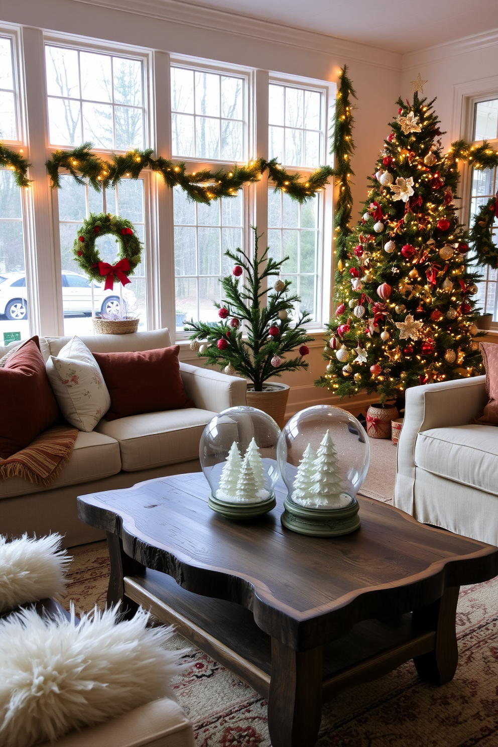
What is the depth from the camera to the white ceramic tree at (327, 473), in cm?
181.2
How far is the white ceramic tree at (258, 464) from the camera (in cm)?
192.5
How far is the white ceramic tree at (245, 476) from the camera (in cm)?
190.7
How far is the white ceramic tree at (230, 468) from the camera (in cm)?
193.1
